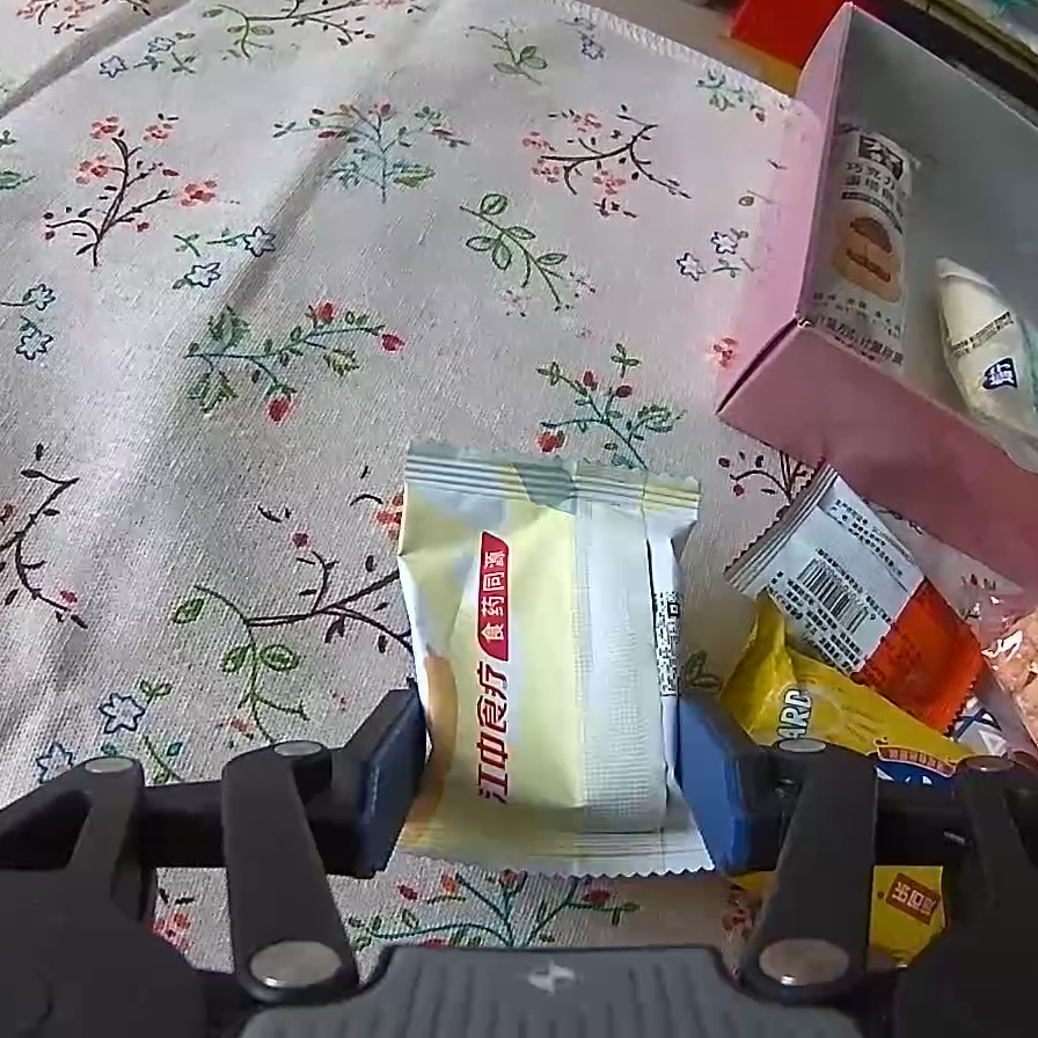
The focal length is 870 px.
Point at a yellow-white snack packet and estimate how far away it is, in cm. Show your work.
Location: (545, 651)
Endpoints: (413, 650), (677, 672)
Size in the image = √((677 - 413)² + (672 - 650)²) = 265 px
Actual size ≈ 4.5 cm
Depth = focal length · actual size / size in the image = 870 · 4.5 / 265 = 14.8 cm
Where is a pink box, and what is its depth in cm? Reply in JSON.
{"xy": [857, 419], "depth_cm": 21.4}
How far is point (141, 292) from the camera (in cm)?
19.9
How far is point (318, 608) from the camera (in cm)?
18.1
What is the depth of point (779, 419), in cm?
22.4
